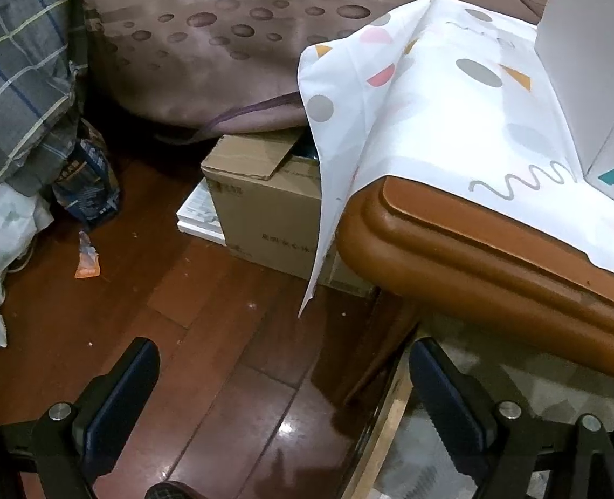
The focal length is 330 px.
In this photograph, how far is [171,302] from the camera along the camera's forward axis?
1.983 feet

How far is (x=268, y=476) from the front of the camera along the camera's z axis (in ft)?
1.42

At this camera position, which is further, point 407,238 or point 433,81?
point 433,81

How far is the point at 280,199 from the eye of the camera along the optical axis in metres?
0.47

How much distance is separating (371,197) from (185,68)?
553 millimetres

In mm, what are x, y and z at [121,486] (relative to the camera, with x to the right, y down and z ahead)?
(-311, 413, 397)

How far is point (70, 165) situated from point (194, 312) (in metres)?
0.41

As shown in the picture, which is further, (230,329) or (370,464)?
(230,329)

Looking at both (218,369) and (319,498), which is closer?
(319,498)

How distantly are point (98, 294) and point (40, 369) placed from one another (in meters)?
0.22

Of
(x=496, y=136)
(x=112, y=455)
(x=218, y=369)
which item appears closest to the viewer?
(x=112, y=455)

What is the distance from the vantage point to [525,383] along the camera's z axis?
26.6cm

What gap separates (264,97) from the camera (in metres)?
0.51

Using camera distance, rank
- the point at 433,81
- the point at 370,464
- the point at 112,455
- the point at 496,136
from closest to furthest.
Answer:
the point at 112,455
the point at 496,136
the point at 433,81
the point at 370,464

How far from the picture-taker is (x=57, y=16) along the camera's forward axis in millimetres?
421

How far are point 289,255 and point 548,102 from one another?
1.556 ft

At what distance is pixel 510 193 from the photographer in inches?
4.06

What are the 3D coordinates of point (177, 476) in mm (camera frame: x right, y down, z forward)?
(-206, 375, 422)

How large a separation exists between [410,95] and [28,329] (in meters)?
0.84

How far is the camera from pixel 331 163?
36.3cm

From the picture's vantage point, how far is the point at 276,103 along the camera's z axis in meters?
0.50

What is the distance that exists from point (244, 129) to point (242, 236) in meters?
0.19

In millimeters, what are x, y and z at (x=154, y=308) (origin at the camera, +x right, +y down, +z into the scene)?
(-298, 117, 596)
